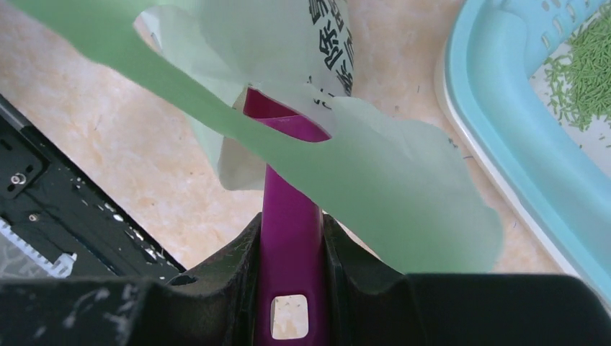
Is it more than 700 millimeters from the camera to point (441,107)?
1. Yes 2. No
2. No
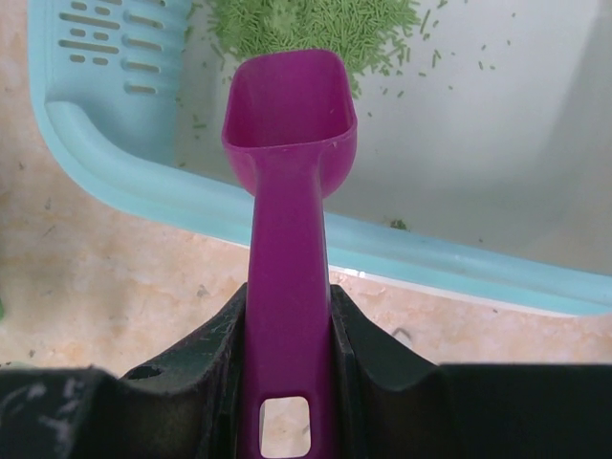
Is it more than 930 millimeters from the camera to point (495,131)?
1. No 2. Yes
1. No
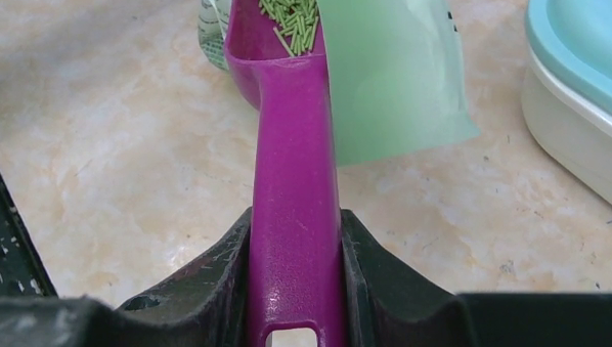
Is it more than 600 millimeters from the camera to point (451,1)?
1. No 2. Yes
1. No
